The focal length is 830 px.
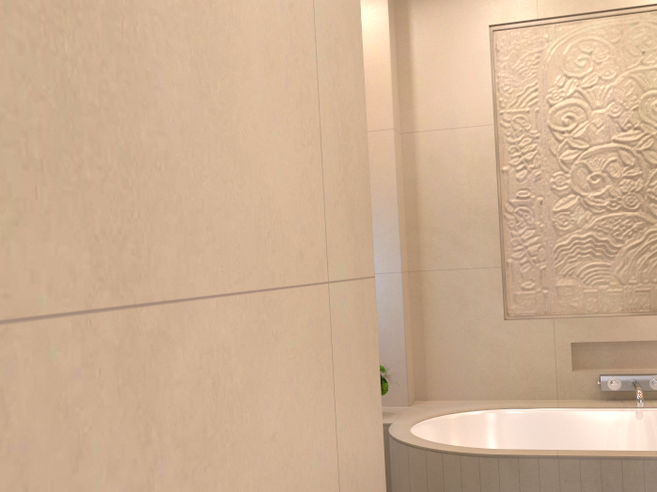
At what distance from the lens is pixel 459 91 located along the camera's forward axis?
12.5 feet

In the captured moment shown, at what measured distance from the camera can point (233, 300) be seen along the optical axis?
55 cm

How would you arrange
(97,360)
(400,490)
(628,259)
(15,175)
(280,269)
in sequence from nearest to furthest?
(15,175)
(97,360)
(280,269)
(400,490)
(628,259)

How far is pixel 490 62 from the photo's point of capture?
3770mm

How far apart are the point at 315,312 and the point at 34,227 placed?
0.40 m

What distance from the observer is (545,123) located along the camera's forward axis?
3.73m

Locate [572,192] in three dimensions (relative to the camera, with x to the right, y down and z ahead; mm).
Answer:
(1078, -233, 3696)

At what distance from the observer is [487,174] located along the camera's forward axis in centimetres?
377

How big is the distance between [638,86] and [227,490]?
3.51 meters

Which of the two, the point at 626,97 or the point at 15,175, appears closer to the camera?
the point at 15,175

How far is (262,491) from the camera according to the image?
0.58 metres

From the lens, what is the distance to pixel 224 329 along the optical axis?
1.74ft

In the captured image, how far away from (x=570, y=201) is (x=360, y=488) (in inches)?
121

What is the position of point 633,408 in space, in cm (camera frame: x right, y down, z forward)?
(126, 68, 345)

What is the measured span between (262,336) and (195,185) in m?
0.14

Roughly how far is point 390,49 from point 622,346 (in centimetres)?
166

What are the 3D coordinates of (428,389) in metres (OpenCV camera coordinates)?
(0.46, 0.66, 3.83)

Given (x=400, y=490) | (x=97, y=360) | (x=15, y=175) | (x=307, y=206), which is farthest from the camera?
(x=400, y=490)

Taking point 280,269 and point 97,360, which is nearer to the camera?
point 97,360

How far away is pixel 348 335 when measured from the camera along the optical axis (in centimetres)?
83

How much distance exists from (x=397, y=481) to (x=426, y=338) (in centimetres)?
92

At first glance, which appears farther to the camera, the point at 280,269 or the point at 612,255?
the point at 612,255

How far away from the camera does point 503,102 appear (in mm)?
3778
